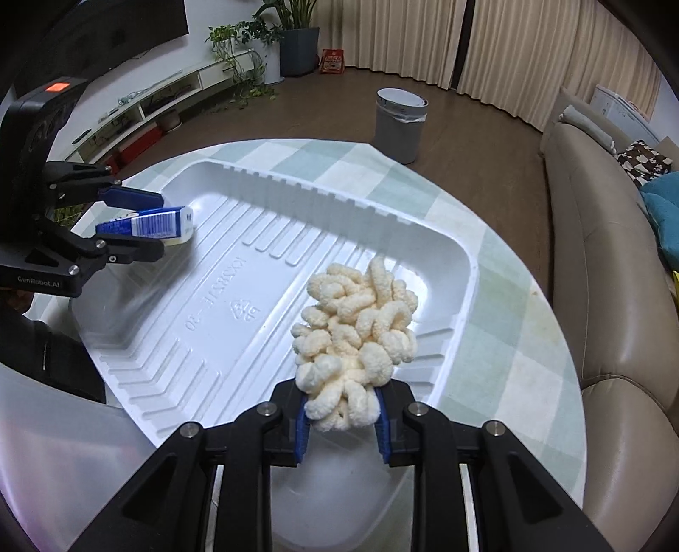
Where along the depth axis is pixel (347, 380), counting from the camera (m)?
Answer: 0.081 metres.
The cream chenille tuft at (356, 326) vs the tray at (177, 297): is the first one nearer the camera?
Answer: Yep.
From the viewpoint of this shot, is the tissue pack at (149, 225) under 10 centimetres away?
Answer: Nope.
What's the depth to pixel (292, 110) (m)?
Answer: 1.308 metres.
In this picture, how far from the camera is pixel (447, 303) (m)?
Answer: 0.144 metres.
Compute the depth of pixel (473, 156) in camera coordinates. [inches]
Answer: 41.9 inches.
